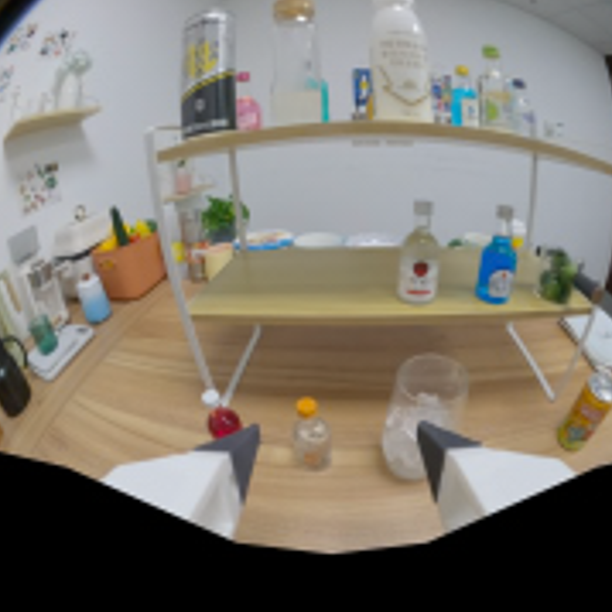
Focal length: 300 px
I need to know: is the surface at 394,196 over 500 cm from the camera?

No

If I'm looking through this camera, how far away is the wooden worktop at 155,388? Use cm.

Maybe 42.6 cm.

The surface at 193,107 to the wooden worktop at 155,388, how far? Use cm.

Straight line: 40.2 cm.

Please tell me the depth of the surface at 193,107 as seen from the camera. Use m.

Depth: 0.207 m.

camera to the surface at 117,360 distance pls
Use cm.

Approximately 49.0 cm.

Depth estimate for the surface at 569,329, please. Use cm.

About 40.7 cm.

